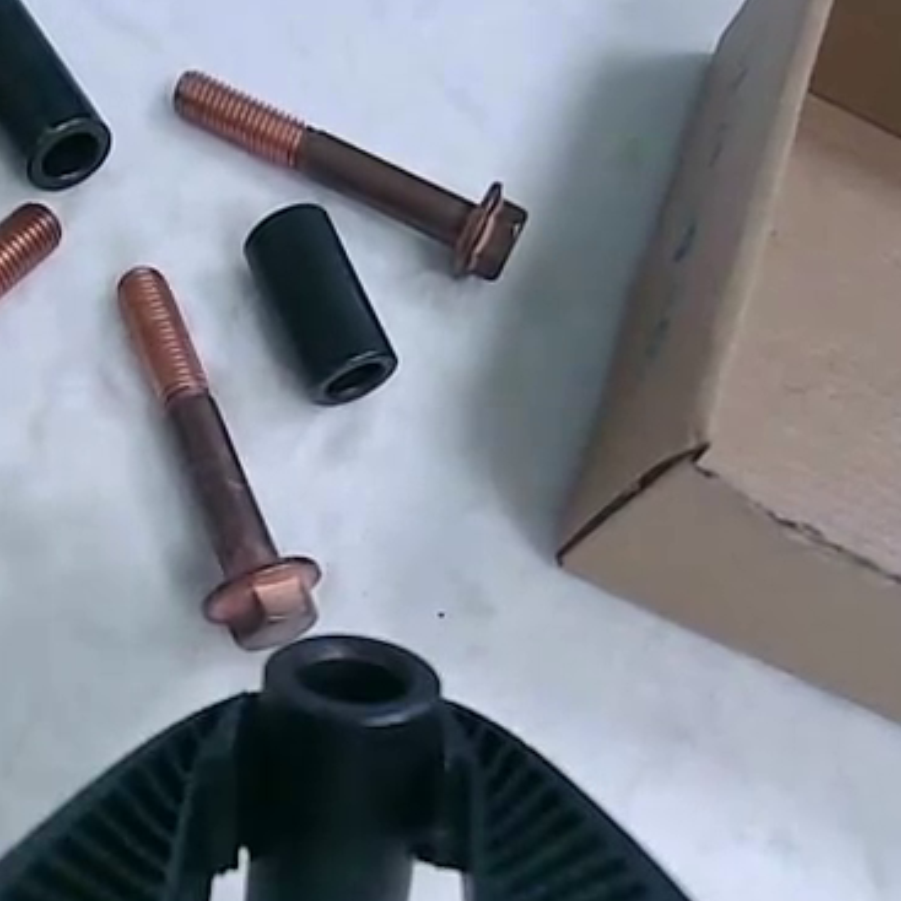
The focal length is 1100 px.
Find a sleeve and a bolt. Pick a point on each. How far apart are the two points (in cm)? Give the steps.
Sleeve: at (322, 300), depth ~ 20.3 cm
Bolt: at (214, 457), depth ~ 19.4 cm
Gap in the image plane ~ 3.5 cm
Depth gap = 20.3 - 19.4 = 0.9 cm
Distance = sqrt(gap in the image plane**2 + depth gap**2) = sqrt(3.5**2 + 0.9**2) = 3.6 cm
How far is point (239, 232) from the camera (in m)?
0.221
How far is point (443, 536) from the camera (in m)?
0.209
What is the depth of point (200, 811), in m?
0.114
